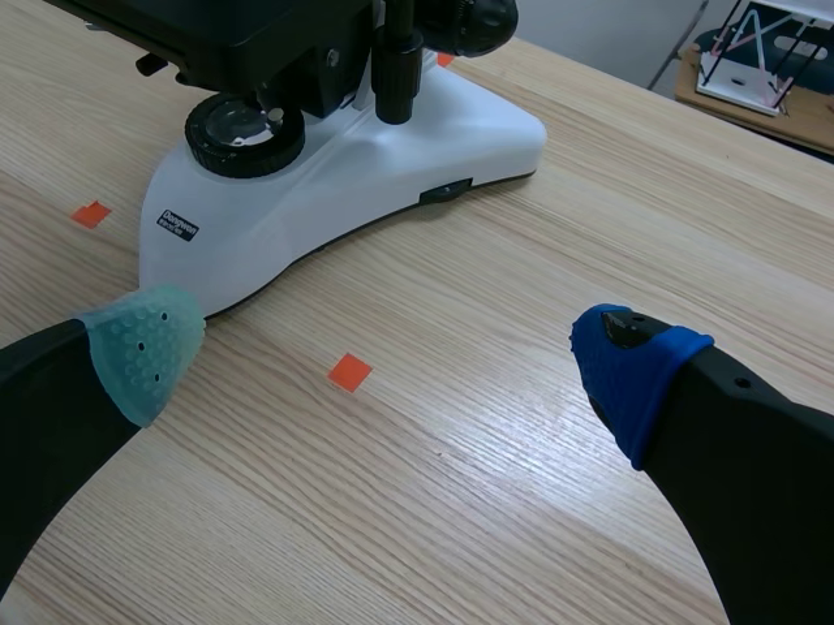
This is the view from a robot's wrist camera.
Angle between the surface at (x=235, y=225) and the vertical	59°
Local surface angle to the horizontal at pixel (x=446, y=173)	86°
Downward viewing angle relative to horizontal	58°
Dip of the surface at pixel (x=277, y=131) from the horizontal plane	5°
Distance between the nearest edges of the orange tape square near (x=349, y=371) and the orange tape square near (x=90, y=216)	19.2 cm
